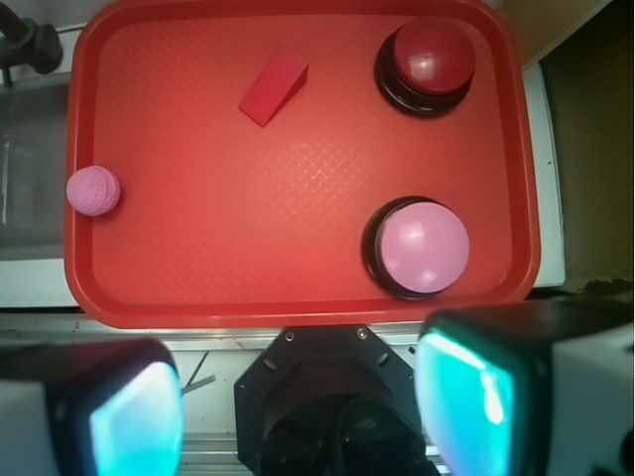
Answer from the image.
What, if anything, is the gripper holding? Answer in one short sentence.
The gripper isn't holding anything.
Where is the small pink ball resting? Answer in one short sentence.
The pink ball is on the red tray, at its left edge.
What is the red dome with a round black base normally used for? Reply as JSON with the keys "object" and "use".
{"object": "push button", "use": "being pressed to trigger something"}
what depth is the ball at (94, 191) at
26.1 centimeters.
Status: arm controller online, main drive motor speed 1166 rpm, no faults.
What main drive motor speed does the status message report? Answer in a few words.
1166 rpm
